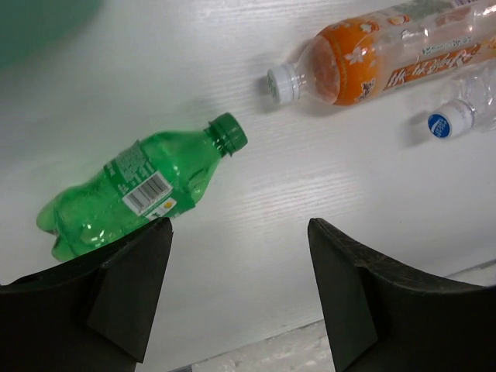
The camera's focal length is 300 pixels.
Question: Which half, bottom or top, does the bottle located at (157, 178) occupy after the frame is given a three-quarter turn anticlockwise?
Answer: top

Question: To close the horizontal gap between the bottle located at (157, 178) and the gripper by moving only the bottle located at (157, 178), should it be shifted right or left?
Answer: right

